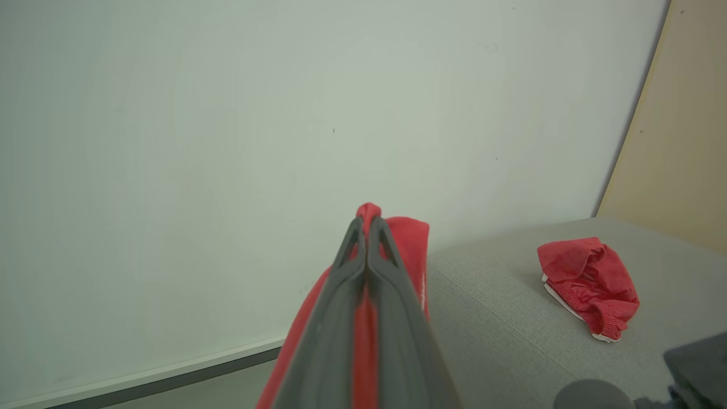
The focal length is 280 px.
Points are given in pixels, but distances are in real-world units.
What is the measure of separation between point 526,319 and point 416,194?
408mm

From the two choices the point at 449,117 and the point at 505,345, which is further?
the point at 449,117

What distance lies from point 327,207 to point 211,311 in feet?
1.160

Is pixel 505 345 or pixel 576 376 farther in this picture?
pixel 505 345

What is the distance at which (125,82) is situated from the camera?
1.344ft

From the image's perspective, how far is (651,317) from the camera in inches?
19.59

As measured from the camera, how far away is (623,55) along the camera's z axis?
3.253 feet

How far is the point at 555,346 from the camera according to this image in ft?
1.465

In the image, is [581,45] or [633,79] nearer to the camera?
[581,45]

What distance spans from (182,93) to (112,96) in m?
0.099

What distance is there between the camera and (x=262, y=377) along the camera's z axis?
2.194 feet

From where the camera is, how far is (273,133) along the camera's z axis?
1.789 feet

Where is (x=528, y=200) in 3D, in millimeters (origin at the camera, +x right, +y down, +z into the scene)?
(628, -66, 1056)

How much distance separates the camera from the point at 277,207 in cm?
60.3

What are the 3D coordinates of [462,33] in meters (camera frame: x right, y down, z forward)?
(0.233, -0.448, 0.653)

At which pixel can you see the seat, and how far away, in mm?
(499,323), 508 mm

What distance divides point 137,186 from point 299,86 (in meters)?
0.344

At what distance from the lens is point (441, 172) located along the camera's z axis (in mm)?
793
